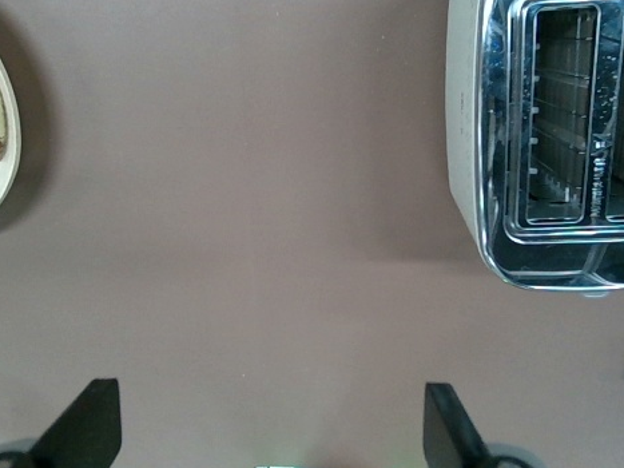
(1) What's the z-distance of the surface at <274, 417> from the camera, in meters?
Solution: 0.668 meters.
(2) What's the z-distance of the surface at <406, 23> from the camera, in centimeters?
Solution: 48.3 centimeters.
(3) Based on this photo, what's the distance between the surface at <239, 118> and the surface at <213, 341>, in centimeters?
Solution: 27.5 centimeters.
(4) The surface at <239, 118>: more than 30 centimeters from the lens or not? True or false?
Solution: True.
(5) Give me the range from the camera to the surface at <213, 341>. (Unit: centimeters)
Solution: 63.6 centimeters.
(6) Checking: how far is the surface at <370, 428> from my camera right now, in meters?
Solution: 0.658 meters.
